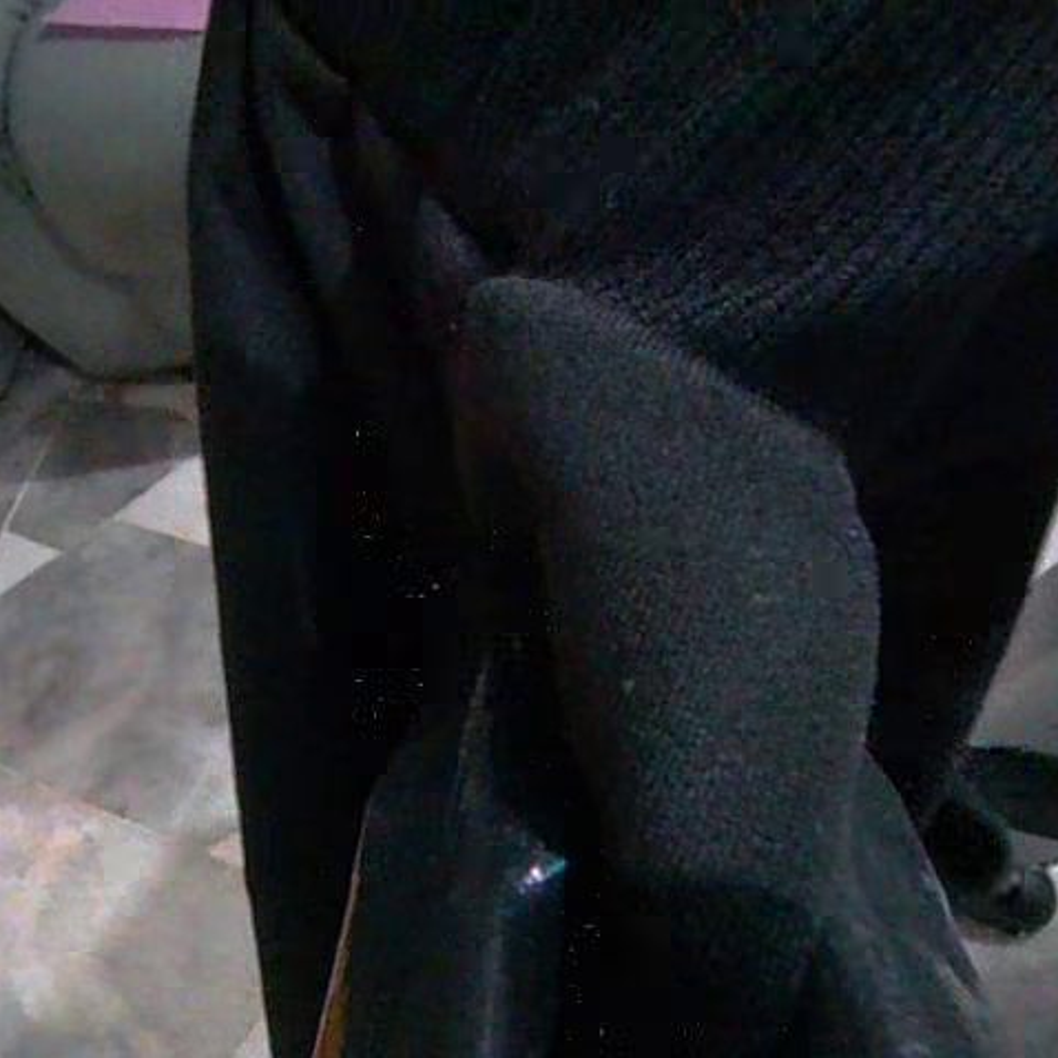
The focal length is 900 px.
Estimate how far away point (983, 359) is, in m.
0.069
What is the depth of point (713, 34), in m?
0.060
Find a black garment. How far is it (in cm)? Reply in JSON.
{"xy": [758, 284], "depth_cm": 6.1}
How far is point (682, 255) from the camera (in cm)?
6.3
